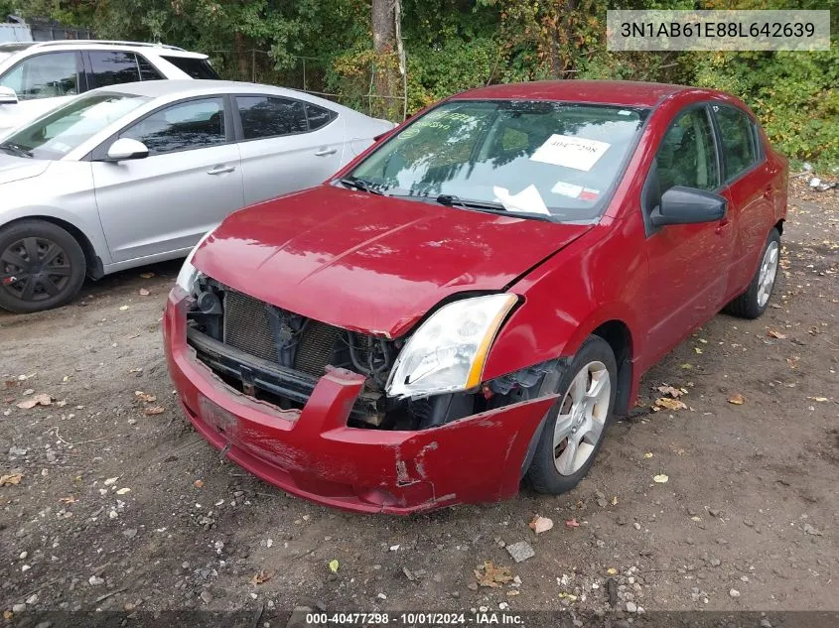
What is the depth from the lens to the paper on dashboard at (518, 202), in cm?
329.3
